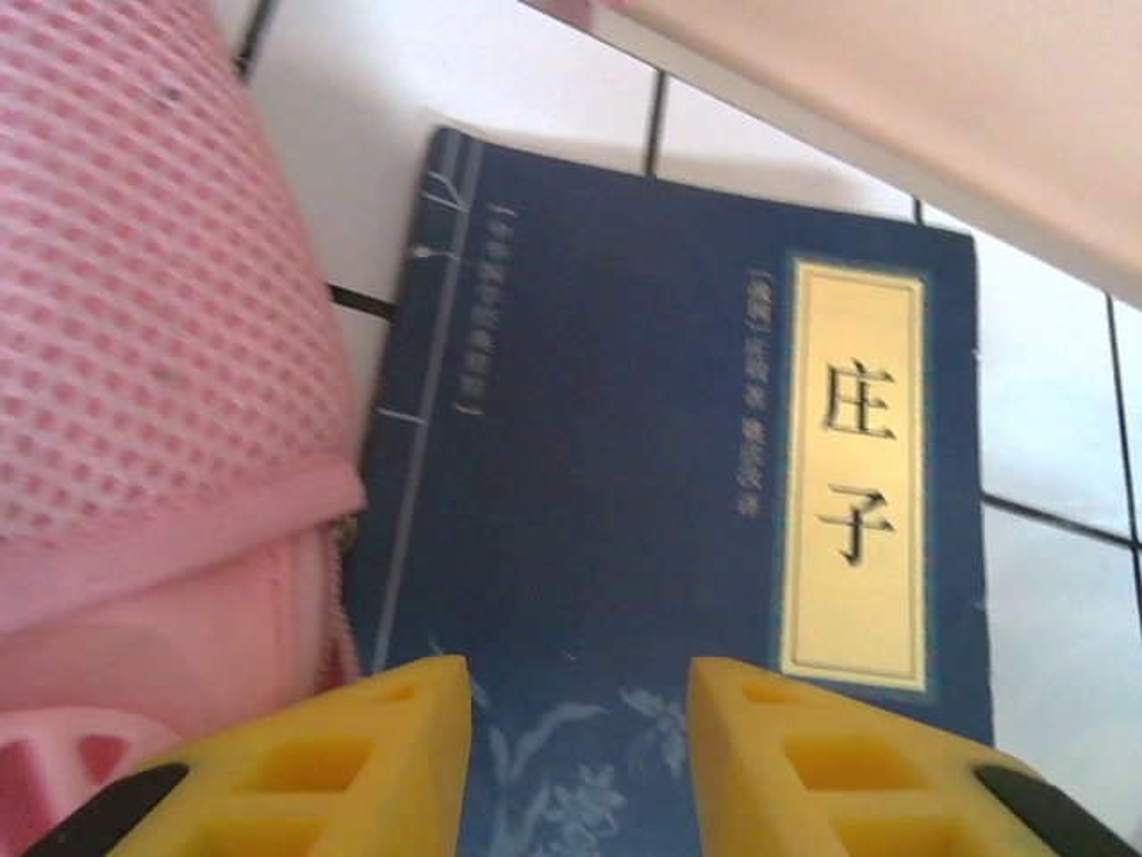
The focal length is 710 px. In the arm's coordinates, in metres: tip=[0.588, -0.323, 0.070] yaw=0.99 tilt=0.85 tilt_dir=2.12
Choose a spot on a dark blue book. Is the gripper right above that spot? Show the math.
Dark blue book: pixel (671, 436)
Where the gripper would land: (483, 676)
Error right in the image ≈ 0.037 m
Error up in the image ≈ 0.048 m
Image right, in the arm's axes = (cos(yaw), sin(yaw)) = (cos(0.99), sin(0.99)) = (0.549, 0.836)
Image up, in the arm's axes = (-sin(yaw), cos(yaw)) = (-0.836, 0.549)
Move = error right × image right + error up × image up = 0.037 × (0.549, 0.836) + 0.048 × (-0.836, 0.549) = (-0.020, 0.057) m
Goal = tip + move = (0.588, -0.323) + (-0.020, 0.057) = (0.568, -0.266) m
Length of the move = √((-0.020)² + 0.057²) = 0.060 m
Lined up (within 0.02 m)? 0.060 ≥ 0.02, so no
